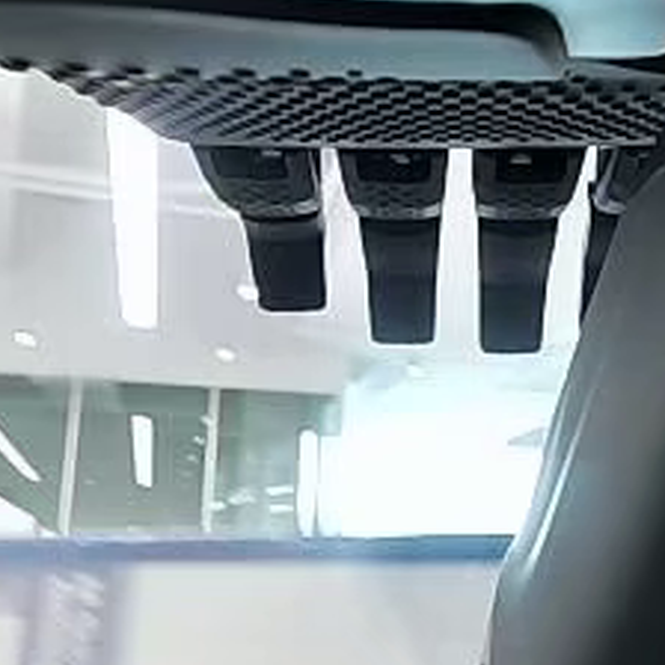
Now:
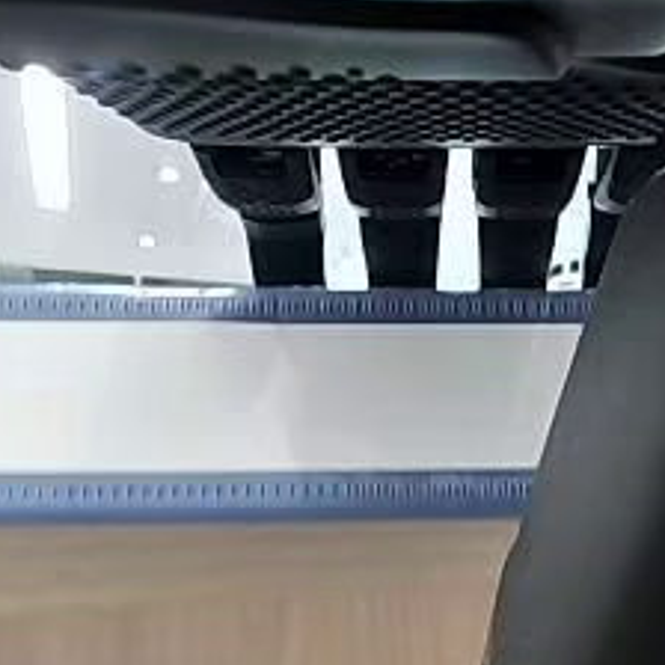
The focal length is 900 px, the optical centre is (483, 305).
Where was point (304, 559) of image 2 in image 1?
out of view
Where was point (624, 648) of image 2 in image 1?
on the gripper
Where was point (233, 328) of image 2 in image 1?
[383, 562]
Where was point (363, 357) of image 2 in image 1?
hidden
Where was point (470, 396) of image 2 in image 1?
hidden
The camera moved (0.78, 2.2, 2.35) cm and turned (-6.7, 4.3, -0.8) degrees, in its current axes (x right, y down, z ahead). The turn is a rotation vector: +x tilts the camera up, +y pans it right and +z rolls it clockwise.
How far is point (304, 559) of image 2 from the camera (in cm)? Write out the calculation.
Match in image 1: out of view, so can't triangulate
Estimated depth ≈ 13.2 cm
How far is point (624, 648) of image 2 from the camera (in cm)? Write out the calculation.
Match in image 1: it moves with the camera, so can't triangulate
Estimated depth ≈ 6.3 cm
